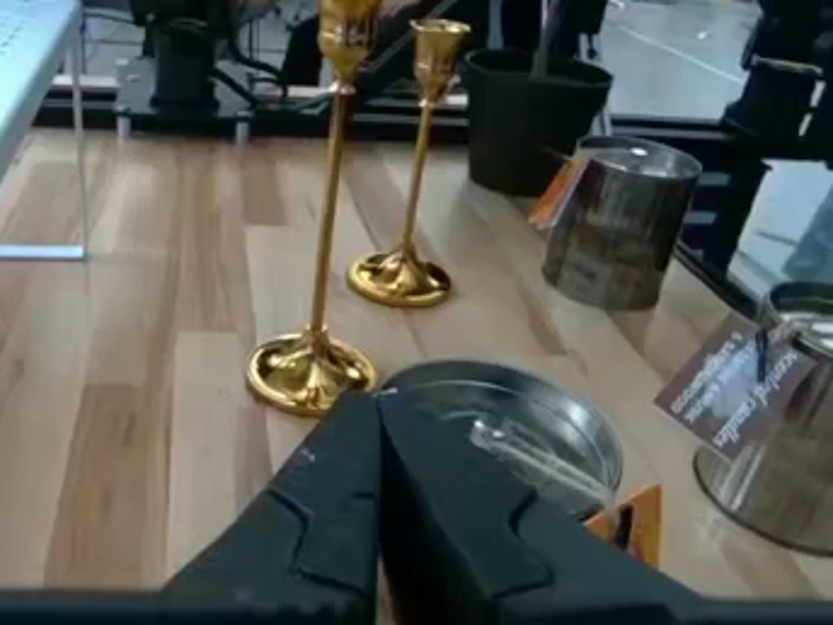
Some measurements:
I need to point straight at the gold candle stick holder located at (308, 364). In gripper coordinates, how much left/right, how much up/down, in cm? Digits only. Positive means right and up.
(-0.7, -10.7)
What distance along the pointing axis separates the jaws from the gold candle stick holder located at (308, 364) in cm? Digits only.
26.7
